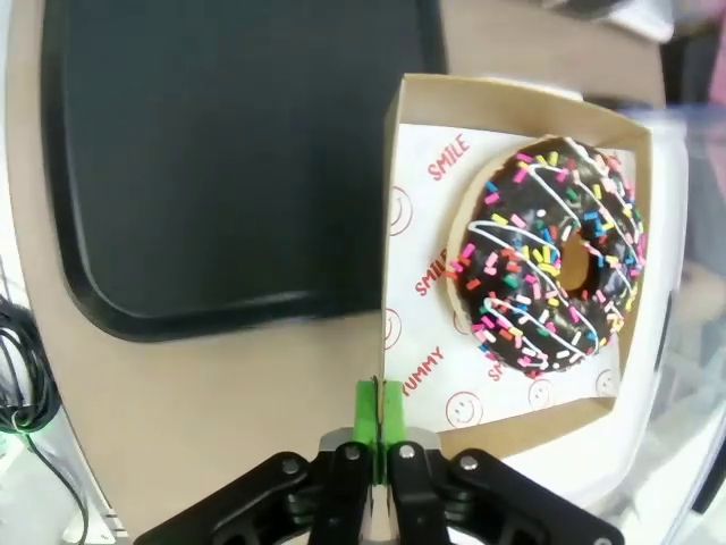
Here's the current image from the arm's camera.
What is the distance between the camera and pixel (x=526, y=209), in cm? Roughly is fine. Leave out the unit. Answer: 13
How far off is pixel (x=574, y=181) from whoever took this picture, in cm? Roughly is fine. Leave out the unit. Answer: 13
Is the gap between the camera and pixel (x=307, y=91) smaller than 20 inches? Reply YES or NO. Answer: YES.
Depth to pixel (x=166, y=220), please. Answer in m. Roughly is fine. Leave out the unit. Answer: 0.23
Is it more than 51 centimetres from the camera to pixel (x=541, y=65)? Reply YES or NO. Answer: NO.
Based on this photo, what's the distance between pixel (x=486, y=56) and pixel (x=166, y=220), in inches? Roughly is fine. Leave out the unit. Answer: 9
